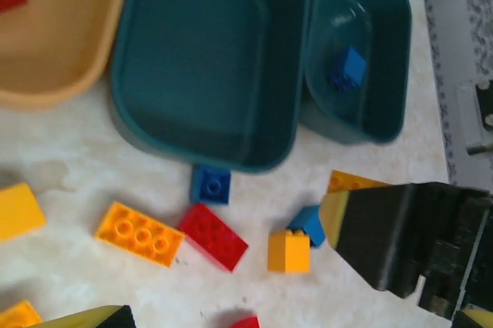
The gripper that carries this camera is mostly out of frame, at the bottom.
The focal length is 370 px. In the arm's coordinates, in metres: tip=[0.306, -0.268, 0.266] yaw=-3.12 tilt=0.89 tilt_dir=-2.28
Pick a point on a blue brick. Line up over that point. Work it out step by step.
Blue brick: pixel (210, 181)
Spot straight below the gripper: (89, 276)
Offset right in the picture ≈ 0.089 m
Offset up in the picture ≈ 0.085 m
Picture right, in the arm's axes = (cos(yaw), sin(yaw)) = (cos(-3.12), sin(-3.12)) = (-1.000, -0.022)
Picture up, in the arm's axes = (-sin(yaw), cos(yaw)) = (0.022, -1.000)
Move = offset right × picture right + offset up × picture up = 0.089 × (-1.000, -0.022) + 0.085 × (0.022, -1.000) = (-0.087, -0.087) m
New position = tip + move = (0.306, -0.268) + (-0.087, -0.087) = (0.219, -0.355) m
Distance to move = √((-0.087)² + (-0.087)²) = 0.123 m
Lined up to begin with (within 0.02 m)? 0.123 ≥ 0.02, so no
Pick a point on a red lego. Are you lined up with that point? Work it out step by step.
Red lego: pixel (213, 236)
Spot straight below the gripper: (89, 276)
Offset right in the picture ≈ 0.095 m
Offset up in the picture ≈ 0.034 m
Picture right, in the arm's axes = (cos(yaw), sin(yaw)) = (cos(-3.12), sin(-3.12)) = (-1.000, -0.022)
Picture up, in the arm's axes = (-sin(yaw), cos(yaw)) = (0.022, -1.000)
Move = offset right × picture right + offset up × picture up = 0.095 × (-1.000, -0.022) + 0.034 × (0.022, -1.000) = (-0.094, -0.036) m
New position = tip + move = (0.306, -0.268) + (-0.094, -0.036) = (0.212, -0.304) m
Distance to move = √((-0.094)² + (-0.036)²) = 0.101 m
Lined up (within 0.02 m)? 0.101 ≥ 0.02, so no
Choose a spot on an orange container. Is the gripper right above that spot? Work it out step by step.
Orange container: pixel (56, 38)
Spot straight below the gripper: (89, 276)
Offset right in the picture ≈ -0.042 m
Offset up in the picture ≈ 0.187 m
Picture right, in the arm's axes = (cos(yaw), sin(yaw)) = (cos(-3.12), sin(-3.12)) = (-1.000, -0.022)
Picture up, in the arm's axes = (-sin(yaw), cos(yaw)) = (0.022, -1.000)
Move = offset right × picture right + offset up × picture up = -0.042 × (-1.000, -0.022) + 0.187 × (0.022, -1.000) = (0.046, -0.186) m
New position = tip + move = (0.306, -0.268) + (0.046, -0.186) = (0.352, -0.454) m
Distance to move = √(0.046² + (-0.186)²) = 0.192 m
Lined up (within 0.02 m)? 0.192 ≥ 0.02, so no
